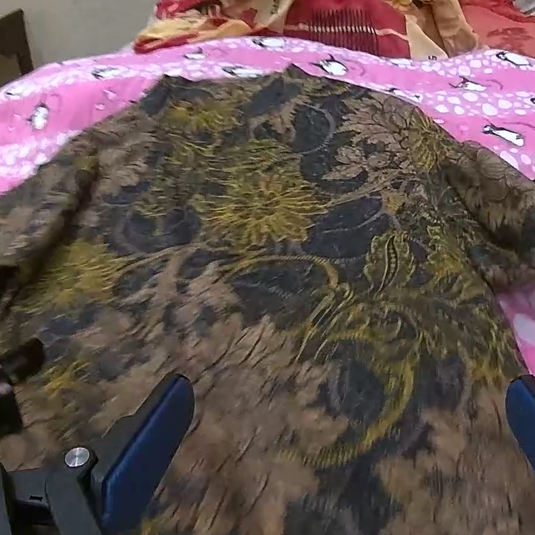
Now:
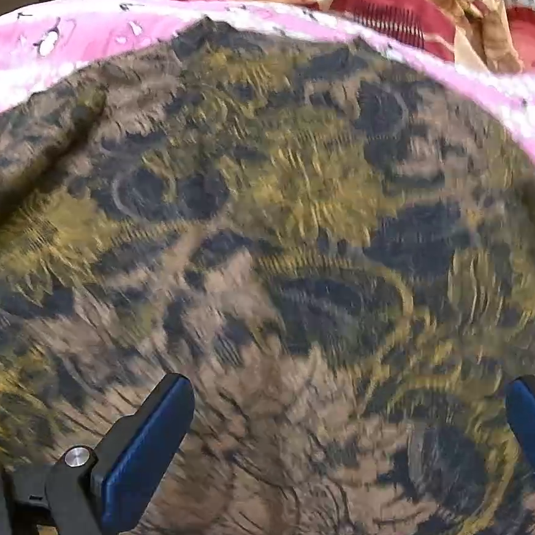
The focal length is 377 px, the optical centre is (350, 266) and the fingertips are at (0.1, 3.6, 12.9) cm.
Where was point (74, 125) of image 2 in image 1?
[79, 188]
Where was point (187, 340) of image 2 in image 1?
[177, 328]
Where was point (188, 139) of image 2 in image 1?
[166, 184]
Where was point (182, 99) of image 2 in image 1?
[158, 151]
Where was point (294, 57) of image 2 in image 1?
[238, 97]
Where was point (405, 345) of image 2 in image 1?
[330, 309]
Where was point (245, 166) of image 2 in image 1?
[210, 198]
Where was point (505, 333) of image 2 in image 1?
[412, 291]
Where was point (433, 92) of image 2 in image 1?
[359, 99]
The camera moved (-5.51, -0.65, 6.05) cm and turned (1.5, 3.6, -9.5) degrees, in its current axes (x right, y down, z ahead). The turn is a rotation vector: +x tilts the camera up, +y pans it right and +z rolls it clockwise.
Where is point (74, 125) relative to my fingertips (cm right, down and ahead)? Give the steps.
Match in image 1: (79, 188)
Lens distortion: too large to triangulate
Estimated depth ≈ 19.9 cm
Right of the camera ≈ -19.4 cm
Down from the camera ≈ -9.9 cm
Offset = (right, down, depth) − fingertips = (-19.4, -9.9, 19.9) − (0.1, 3.6, 12.9) = (-19.5, -13.5, 7.0) cm
If I closed now, would that point be between the fingertips? no
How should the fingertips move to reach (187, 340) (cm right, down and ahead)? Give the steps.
Match in image 1: (177, 328)
Lens distortion: too large to triangulate
Estimated depth ≈ 14.0 cm
Right of the camera ≈ -6.6 cm
Down from the camera ≈ 3.0 cm
Offset = (right, down, depth) − fingertips = (-6.6, 3.0, 14.0) − (0.1, 3.6, 12.9) = (-6.7, -0.6, 1.1) cm
If I closed now, would that point be between the fingertips? no
